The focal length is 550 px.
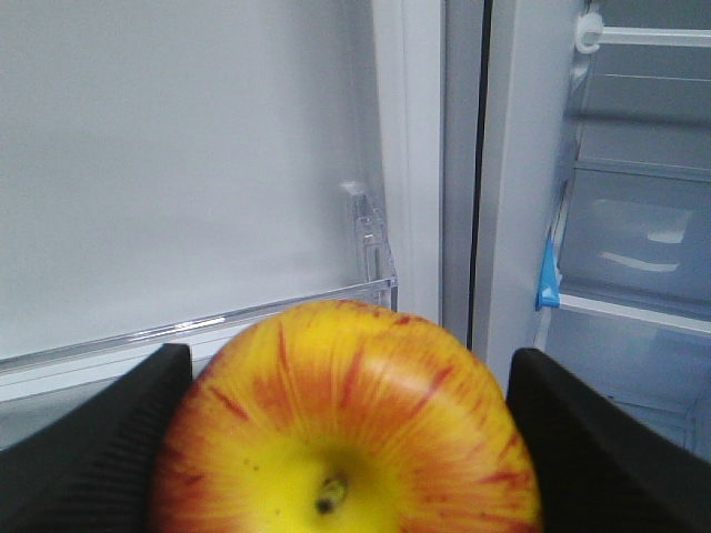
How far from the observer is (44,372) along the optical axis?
0.32 meters

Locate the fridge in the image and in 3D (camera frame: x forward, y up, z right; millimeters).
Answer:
[633, 255], at (914, -13, 456)

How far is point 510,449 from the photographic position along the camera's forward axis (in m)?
0.09

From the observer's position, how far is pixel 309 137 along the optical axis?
0.984 feet

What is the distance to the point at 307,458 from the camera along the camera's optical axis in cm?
8.6

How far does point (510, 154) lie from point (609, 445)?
0.21 meters

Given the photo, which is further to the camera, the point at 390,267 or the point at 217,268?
the point at 217,268

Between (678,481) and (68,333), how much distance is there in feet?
1.16

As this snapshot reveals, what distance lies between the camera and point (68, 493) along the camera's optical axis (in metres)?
0.06

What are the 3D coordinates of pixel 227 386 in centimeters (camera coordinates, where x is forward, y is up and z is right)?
(8.9, -2.2, -2.1)

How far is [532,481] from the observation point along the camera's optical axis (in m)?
0.09

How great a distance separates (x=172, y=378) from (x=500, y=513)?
0.06 metres

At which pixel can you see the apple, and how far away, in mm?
(346,434), 85 mm

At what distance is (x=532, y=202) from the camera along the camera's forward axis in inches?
17.65

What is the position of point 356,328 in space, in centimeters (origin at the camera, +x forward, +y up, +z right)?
(9.2, -1.3, 0.0)

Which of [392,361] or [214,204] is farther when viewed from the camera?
[214,204]

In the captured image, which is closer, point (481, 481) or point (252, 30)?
point (481, 481)

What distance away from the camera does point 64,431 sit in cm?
7.9

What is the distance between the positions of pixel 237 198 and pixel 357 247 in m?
0.08
